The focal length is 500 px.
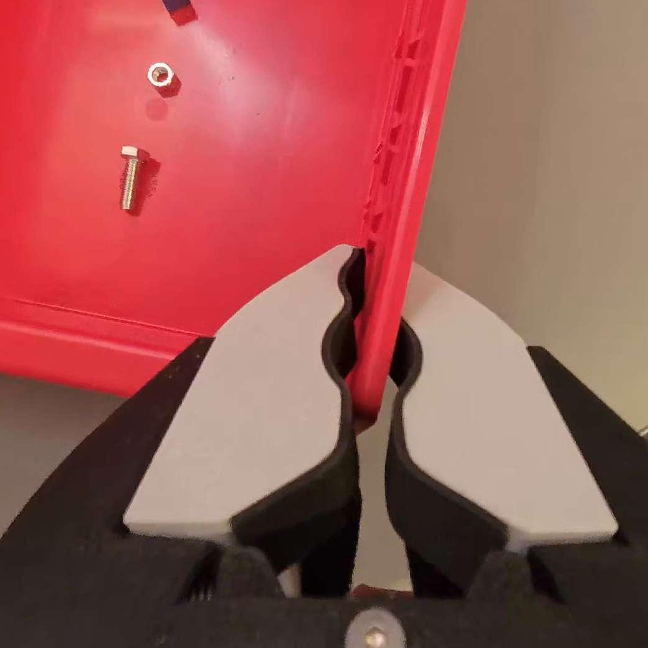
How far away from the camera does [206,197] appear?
0.201 m

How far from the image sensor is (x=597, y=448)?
0.071 metres

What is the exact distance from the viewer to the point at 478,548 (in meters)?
0.067

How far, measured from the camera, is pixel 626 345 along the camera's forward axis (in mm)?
193

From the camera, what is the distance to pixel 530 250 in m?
0.197

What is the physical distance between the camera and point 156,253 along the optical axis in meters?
0.201

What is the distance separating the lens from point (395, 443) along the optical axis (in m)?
0.075

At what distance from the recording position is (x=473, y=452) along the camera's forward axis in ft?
0.238

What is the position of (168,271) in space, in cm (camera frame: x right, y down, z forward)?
(-5.9, -2.2, 20.1)

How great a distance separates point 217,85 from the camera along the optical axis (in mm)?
203
